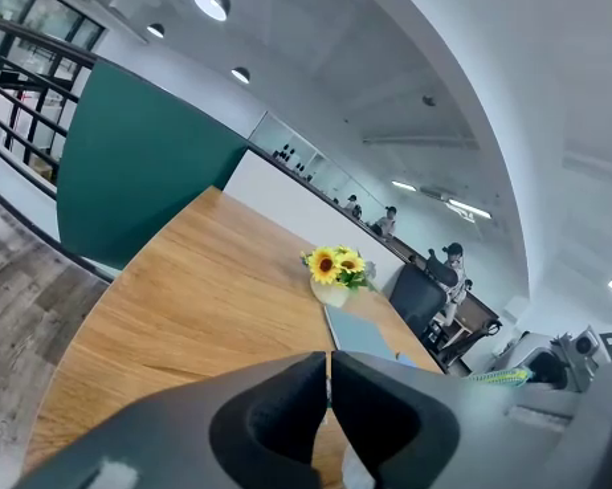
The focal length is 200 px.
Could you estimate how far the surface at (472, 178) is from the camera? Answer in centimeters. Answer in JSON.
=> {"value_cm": 286}
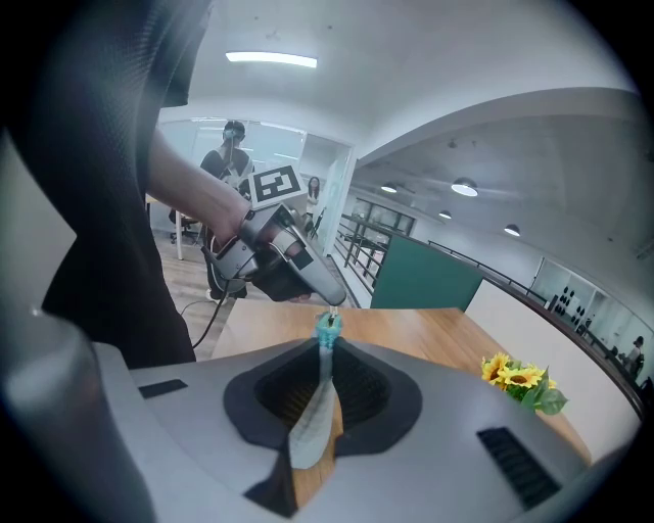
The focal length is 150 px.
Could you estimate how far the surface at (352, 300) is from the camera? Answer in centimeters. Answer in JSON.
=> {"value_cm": 192}
